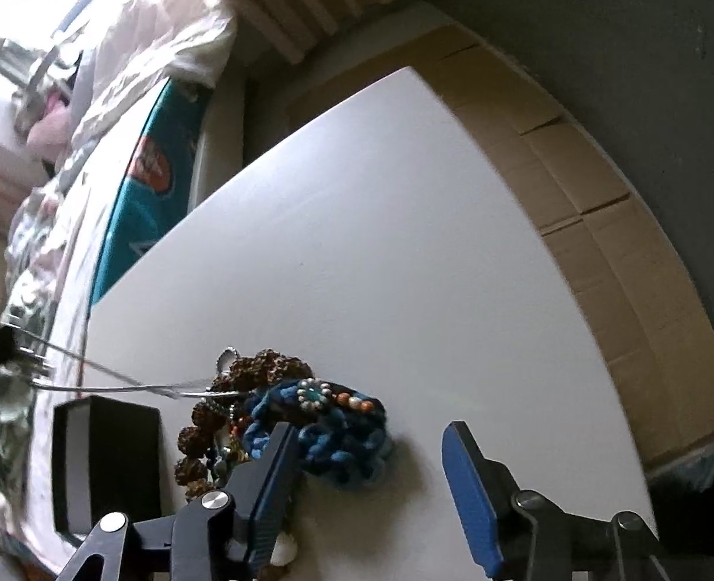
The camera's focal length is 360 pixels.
| the spot at (x=450, y=100) camera distance (centimeters) | 81 |
| lens-to-spot at (x=232, y=504) distance (centimeters) | 7 |
| the spot at (x=406, y=106) range from camera (centimeters) | 21 |
| d(the spot at (x=406, y=106), the spot at (x=450, y=100)) (centimeters) | 74 |
| the spot at (x=412, y=184) observed depth (centimeters) | 18 |
| sensor-to-spot at (x=303, y=569) distance (centimeters) | 13 |
| Euclidean the spot at (x=303, y=569)–the spot at (x=232, y=504) (centimeters) | 10 |
